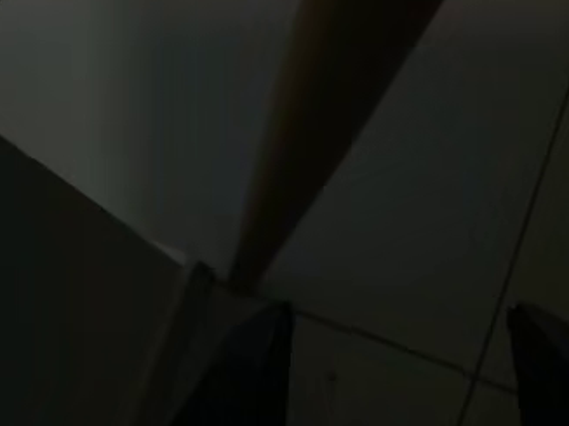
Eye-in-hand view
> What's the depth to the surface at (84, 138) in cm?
about 73.3 cm
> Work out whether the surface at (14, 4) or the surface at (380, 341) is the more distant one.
the surface at (14, 4)
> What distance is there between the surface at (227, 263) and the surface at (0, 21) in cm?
about 36.0 cm
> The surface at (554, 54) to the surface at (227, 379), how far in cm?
about 71.4 cm
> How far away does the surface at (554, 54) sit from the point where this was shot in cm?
about 71.0 cm
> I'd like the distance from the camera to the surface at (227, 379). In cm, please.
about 8.3 cm
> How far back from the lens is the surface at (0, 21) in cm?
about 77.1 cm
